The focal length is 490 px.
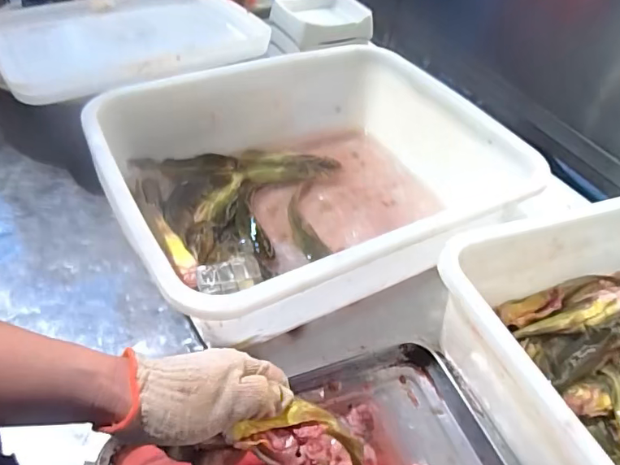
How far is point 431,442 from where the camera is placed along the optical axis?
1.501 ft

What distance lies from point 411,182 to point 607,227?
0.249 meters

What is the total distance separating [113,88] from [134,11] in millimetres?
263

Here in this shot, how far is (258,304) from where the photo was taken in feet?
1.253

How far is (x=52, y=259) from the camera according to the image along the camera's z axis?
56.1cm

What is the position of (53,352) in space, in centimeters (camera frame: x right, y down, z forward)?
(-15.9, 7.4, 29.5)

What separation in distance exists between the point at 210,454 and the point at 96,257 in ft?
1.093

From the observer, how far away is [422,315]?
0.544 m

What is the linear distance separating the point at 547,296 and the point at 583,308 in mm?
35

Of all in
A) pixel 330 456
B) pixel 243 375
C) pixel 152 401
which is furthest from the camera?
pixel 330 456

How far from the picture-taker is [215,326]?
0.424 meters

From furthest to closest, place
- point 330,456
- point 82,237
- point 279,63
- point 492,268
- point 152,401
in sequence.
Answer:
point 279,63 → point 82,237 → point 492,268 → point 330,456 → point 152,401

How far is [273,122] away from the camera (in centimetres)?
69.5

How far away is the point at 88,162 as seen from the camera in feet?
2.411

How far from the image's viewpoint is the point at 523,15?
60.36 inches

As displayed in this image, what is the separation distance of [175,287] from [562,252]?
1.313 feet

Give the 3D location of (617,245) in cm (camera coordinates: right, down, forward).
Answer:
(34.1, 1.4, 55.8)

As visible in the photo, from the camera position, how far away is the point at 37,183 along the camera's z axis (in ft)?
2.107

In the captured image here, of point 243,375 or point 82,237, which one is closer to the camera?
point 243,375

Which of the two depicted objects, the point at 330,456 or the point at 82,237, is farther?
the point at 82,237

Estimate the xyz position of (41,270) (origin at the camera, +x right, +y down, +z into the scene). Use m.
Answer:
(-0.310, 0.044, 0.550)

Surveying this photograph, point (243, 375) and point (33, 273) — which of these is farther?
point (33, 273)

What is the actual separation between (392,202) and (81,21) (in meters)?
0.544
